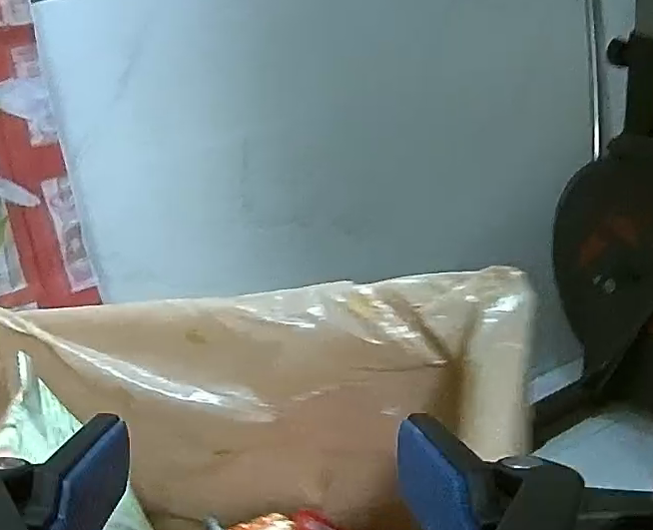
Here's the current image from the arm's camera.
Q1. Which one is closer to the lens, the surface at (182, 204) or the surface at (440, 168), in this image? Answer in a sentence.
A1. The surface at (182, 204) is the nearer one.

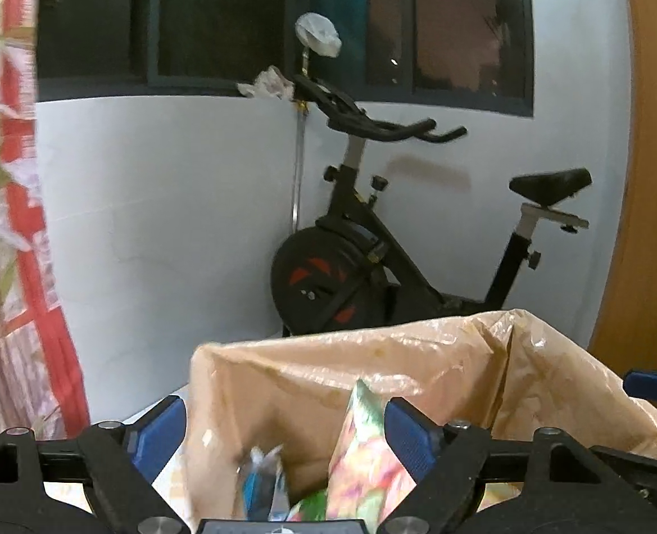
Q2. Which one is closer to the lens, the surface at (570, 320) or the surface at (590, 472), in this image? Answer in a sentence.
A2. The surface at (590, 472) is the nearer one.

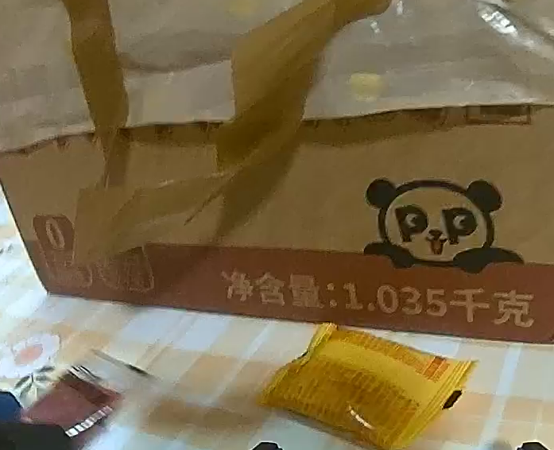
Q3. Which one is closer to the lens, the surface at (204, 85) or the surface at (136, 251), in this image? Answer in a sentence.
A3. The surface at (204, 85) is the nearer one.

